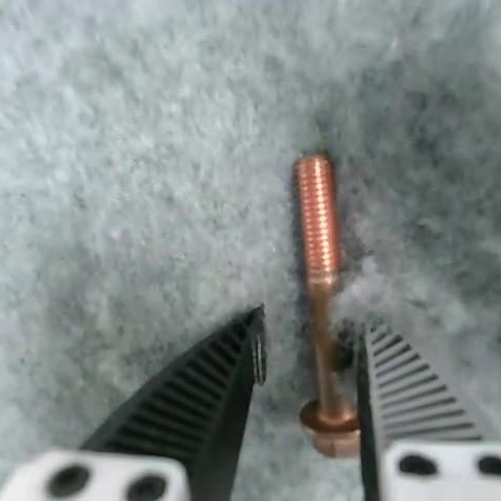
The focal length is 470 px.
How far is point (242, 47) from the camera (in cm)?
11.4
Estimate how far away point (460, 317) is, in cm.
12.2
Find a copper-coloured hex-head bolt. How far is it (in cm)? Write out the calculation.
Location: (328, 418)
Edge pixels: (302, 159), (332, 456)
Size in pixels = √((332 − 302)² + (456 − 159)²) = 299 px
Physical size ≈ 7.8 cm
Distance from the camera = focal length × physical size / size in pixels = 470 × 7.8 / 299 = 12.3 cm
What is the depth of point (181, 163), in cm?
12.6
